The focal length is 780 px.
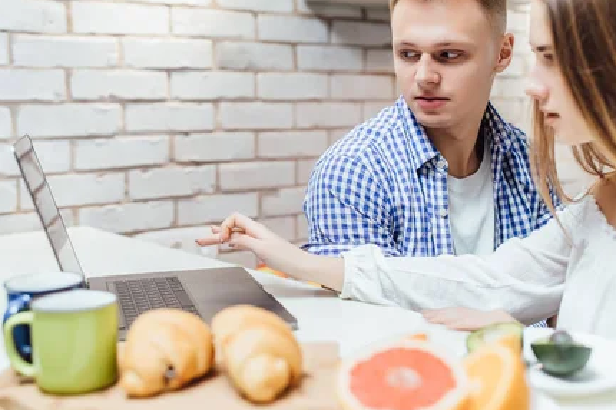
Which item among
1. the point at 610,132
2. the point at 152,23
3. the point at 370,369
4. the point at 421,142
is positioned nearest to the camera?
the point at 370,369

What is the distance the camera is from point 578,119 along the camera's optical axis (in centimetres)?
108

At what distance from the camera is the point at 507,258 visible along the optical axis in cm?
134

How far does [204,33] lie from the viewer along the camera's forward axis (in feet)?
7.78

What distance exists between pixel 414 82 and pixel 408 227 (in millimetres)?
323

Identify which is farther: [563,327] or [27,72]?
[27,72]

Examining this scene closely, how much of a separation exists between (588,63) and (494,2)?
0.79 metres

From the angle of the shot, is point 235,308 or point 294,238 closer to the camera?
point 235,308

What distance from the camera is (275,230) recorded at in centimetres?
261

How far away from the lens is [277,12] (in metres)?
2.52

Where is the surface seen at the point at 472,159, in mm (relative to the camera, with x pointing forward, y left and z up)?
(1926, -406, 112)

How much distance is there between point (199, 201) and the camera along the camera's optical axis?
7.95 feet

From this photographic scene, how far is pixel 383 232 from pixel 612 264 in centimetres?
65

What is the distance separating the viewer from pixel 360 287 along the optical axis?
1300 millimetres

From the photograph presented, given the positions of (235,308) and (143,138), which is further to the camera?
(143,138)

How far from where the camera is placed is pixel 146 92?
2274 mm

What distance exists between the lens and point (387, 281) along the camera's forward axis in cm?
132

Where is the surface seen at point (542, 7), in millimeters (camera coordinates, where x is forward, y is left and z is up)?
(1077, -326, 274)

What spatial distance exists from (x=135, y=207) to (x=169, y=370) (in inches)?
61.5

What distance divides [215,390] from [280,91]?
185 cm

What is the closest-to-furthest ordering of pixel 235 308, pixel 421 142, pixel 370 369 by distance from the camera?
pixel 370 369 → pixel 235 308 → pixel 421 142

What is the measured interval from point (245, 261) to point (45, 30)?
96cm

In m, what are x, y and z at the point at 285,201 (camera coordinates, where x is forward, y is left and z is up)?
(2.61, 0.07, 0.01)
